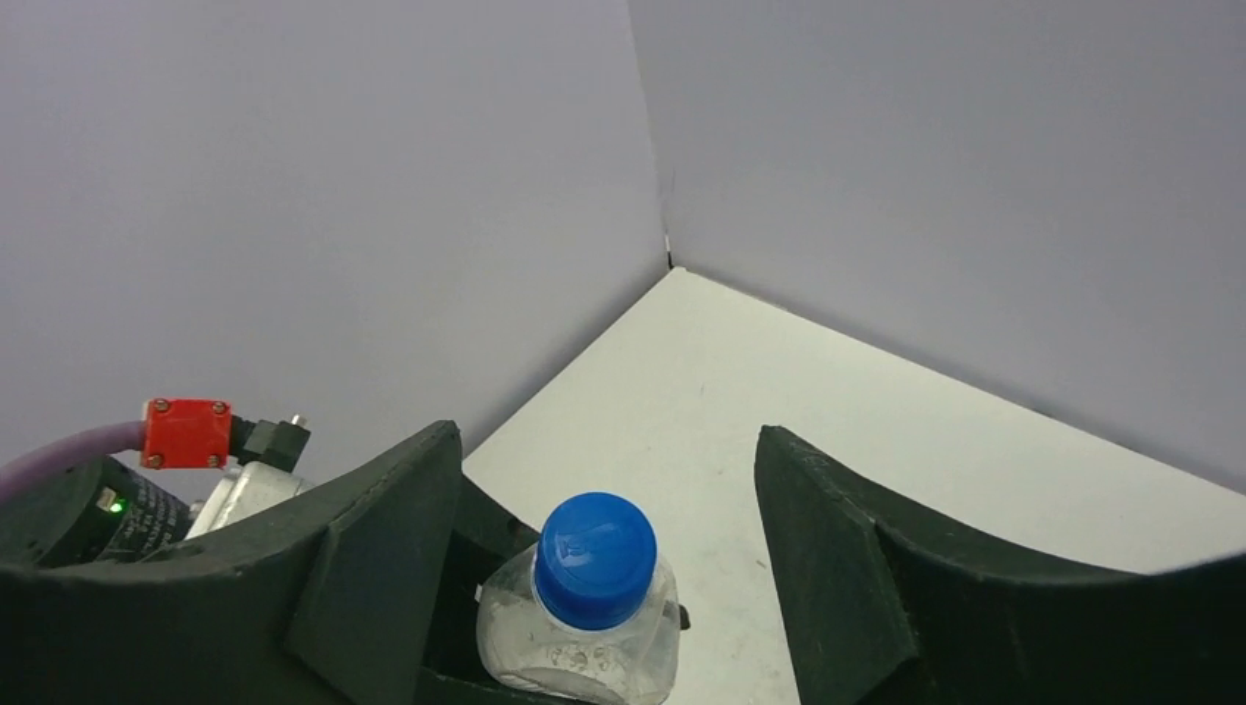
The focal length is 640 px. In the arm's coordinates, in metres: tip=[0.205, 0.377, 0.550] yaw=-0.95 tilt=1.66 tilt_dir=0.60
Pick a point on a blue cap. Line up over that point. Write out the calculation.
Blue cap: pixel (598, 544)
Spot straight below the gripper: (660, 612)
Gap right in the picture: about -0.006 m
Gap up in the picture: about -0.015 m, ignoring height (the point only appears above the landing spot because of the viewpoint)
Picture right, in the arm's axes = (cos(yaw), sin(yaw)) = (cos(-0.95), sin(-0.95)) = (0.582, -0.813)
Picture up, in the arm's axes = (-sin(yaw), cos(yaw)) = (0.813, 0.582)
Move = gap right * picture right + gap up * picture up = -0.006 * (0.582, -0.813) + (-0.015) * (0.813, 0.582) = (-0.016, -0.004) m
Goal = tip + move = (0.205, 0.377) + (-0.016, -0.004) = (0.189, 0.373) m
Length of the move = sqrt((-0.016)^2 + (-0.004)^2) = 0.016 m
Lined up already (within 0.02 m)? 0.016 < 0.02, so yes
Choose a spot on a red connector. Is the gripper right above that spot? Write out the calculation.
Red connector: pixel (188, 422)
Spot straight below the gripper: (660, 612)
Gap right in the picture: about -0.108 m
Gap up in the picture: about 0.009 m
Picture right, in the arm's axes = (cos(yaw), sin(yaw)) = (cos(-0.95), sin(-0.95)) = (0.582, -0.813)
Picture up, in the arm's axes = (-sin(yaw), cos(yaw)) = (0.813, 0.582)
Move = gap right * picture right + gap up * picture up = -0.108 * (0.582, -0.813) + 0.009 * (0.813, 0.582) = (-0.056, 0.093) m
Goal = tip + move = (0.205, 0.377) + (-0.056, 0.093) = (0.149, 0.470) m
Length of the move = sqrt((-0.056)^2 + 0.093^2) = 0.109 m
Lined up (within 0.02 m)? 0.109 >= 0.02, so no
